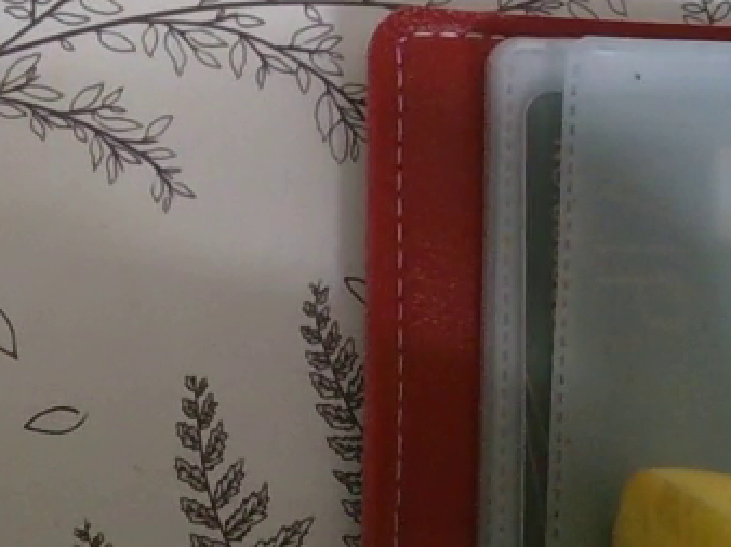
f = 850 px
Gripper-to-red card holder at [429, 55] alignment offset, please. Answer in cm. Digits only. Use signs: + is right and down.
(1.9, -4.5)

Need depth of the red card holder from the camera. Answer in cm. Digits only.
9.6

